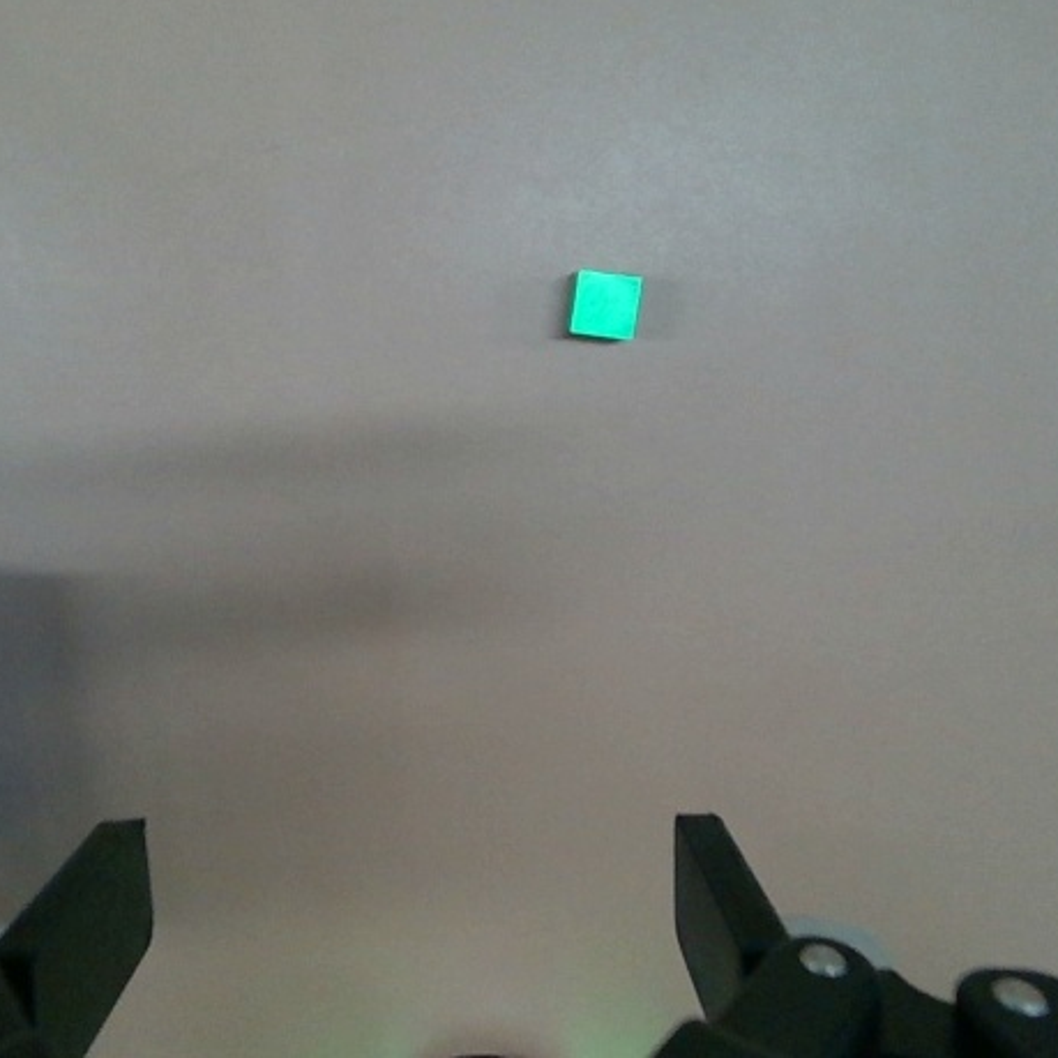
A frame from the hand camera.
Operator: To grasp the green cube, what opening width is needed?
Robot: 3.8 centimeters
